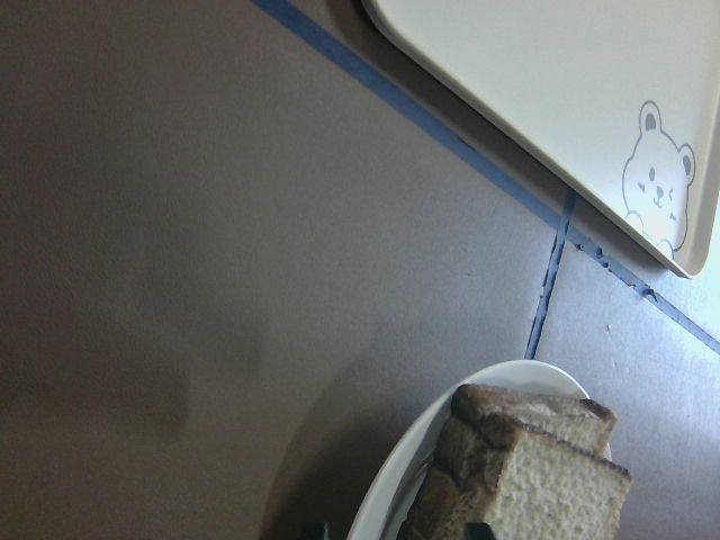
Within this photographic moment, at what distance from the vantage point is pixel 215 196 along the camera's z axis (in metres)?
0.187

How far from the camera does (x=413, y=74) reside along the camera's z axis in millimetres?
240

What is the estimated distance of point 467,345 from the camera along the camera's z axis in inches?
10.59

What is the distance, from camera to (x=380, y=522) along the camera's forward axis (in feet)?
0.651

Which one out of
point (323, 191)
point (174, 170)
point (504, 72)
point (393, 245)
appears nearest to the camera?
point (174, 170)

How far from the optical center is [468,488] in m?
0.201

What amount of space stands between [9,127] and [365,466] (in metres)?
0.183

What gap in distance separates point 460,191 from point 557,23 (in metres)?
0.129

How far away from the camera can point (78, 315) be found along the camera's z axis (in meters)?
0.163

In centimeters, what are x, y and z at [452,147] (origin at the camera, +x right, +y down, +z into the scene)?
(4.5, -6.1, 25.7)

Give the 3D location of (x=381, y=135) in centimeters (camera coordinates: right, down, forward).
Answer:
(0.9, -6.1, 23.0)

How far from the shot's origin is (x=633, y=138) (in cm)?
36.2

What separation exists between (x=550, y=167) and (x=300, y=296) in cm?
16.7

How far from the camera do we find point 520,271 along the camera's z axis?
293 mm

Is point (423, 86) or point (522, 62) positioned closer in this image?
point (423, 86)

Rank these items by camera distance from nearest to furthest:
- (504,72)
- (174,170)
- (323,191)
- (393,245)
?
(174,170) < (323,191) < (393,245) < (504,72)

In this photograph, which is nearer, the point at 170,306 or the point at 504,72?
the point at 170,306

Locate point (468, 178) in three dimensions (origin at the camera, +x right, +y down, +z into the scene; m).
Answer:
(0.055, -0.048, 0.264)

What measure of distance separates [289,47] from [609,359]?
0.288m

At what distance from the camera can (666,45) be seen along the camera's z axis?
38.6 centimetres

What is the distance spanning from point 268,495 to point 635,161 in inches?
12.68

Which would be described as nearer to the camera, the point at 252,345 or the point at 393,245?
the point at 252,345
